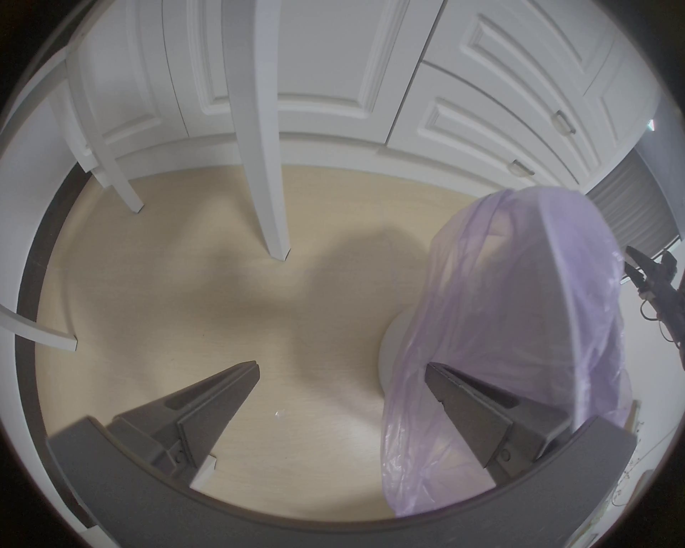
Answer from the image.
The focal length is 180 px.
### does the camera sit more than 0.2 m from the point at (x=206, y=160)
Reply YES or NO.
YES

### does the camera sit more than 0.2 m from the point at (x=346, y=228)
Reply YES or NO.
YES

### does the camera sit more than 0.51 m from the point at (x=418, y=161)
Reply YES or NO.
NO

